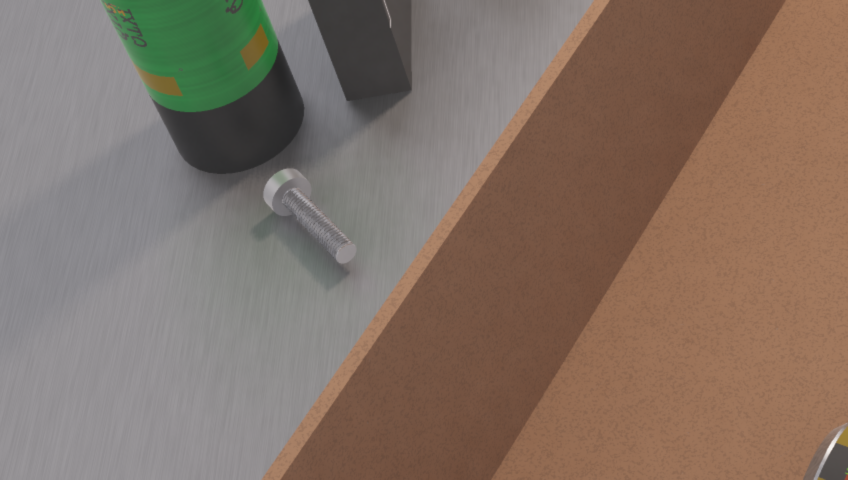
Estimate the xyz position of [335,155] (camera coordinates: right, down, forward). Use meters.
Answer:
(-0.038, -0.036, 0.694)

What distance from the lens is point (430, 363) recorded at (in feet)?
1.664

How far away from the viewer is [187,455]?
2.011 feet

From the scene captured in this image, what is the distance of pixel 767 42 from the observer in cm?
67.3

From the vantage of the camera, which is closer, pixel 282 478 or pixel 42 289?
pixel 282 478

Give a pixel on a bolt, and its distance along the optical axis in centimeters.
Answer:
[298, 203], 66.2 centimeters

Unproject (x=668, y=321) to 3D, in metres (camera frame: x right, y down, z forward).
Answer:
(0.091, 0.030, 0.597)

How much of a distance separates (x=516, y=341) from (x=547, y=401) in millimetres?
41

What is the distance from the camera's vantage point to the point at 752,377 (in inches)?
22.59

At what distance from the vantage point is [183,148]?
27.58 inches

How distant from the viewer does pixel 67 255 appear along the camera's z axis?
0.693m

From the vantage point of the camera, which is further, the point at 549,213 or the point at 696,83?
the point at 696,83

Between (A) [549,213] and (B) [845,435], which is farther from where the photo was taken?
(A) [549,213]

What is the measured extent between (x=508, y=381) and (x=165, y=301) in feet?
0.566

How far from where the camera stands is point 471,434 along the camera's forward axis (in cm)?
54.8

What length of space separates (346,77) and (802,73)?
0.193 metres

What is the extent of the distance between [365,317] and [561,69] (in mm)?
155

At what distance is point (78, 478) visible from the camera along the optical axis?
24.32 inches
